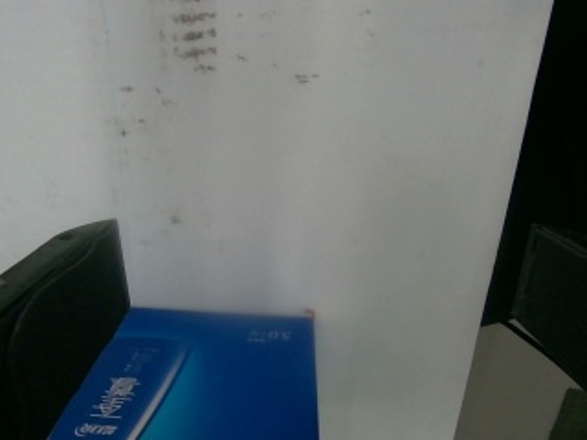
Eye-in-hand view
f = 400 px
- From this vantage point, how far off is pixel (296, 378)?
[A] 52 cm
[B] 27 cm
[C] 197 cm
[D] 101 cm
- B
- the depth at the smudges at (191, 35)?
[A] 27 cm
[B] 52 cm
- A
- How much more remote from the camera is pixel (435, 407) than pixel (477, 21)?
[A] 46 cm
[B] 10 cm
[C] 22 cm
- B
